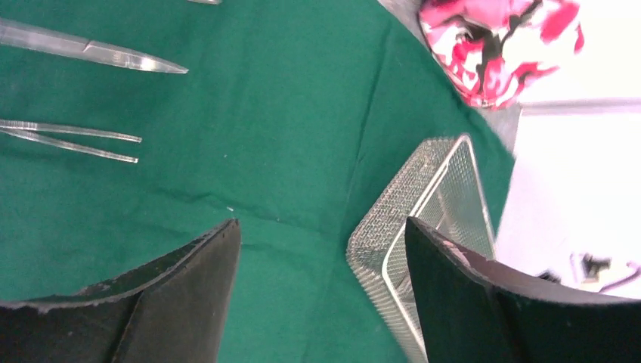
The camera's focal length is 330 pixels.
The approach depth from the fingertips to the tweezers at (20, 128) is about 70 mm.
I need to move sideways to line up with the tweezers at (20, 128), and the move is 182 mm left.
